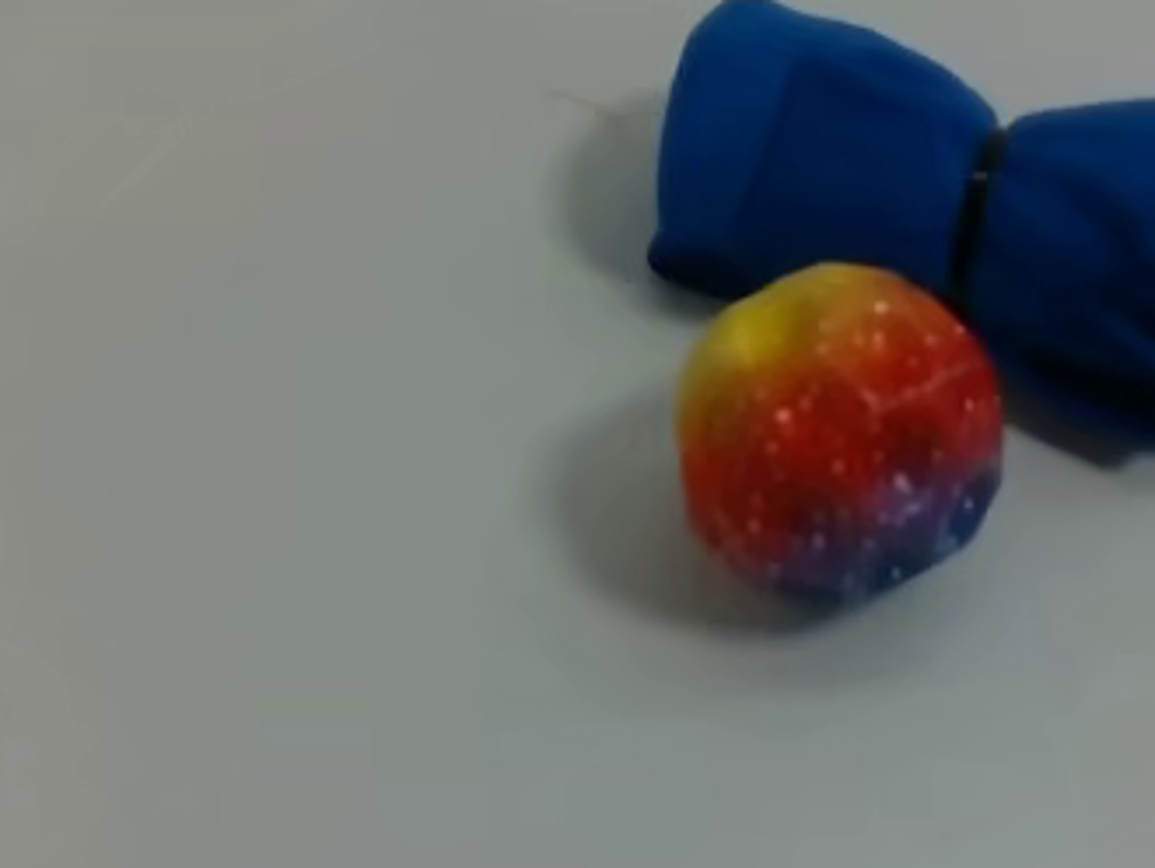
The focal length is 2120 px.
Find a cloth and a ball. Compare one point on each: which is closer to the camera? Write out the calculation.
Cloth: pixel (1023, 232), depth ≈ 43.9 cm
Ball: pixel (838, 435), depth ≈ 39.1 cm
Comparison: 39.1 < 43.9
Closer: ball
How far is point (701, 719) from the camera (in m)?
0.41
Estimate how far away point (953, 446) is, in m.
0.40
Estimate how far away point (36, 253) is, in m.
0.51
